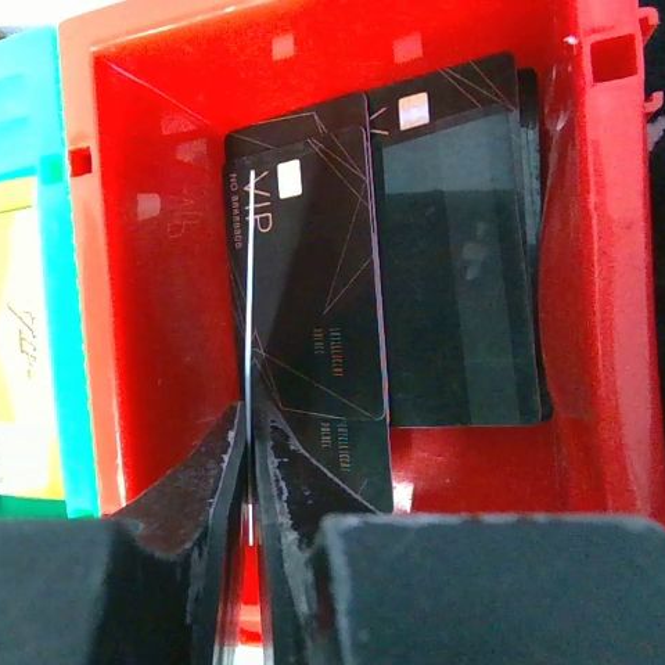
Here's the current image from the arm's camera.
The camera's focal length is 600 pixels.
Quick one: depth of the dark card at (445, 118)?
=> The distance from the camera to the dark card at (445, 118) is 166 mm.
Determine whether the dark card at (445, 118) is narrower than 20 mm.
=> nope
Compute the real length of the dark card at (445, 118).
=> Tip to tip, the dark card at (445, 118) measures about 99 mm.
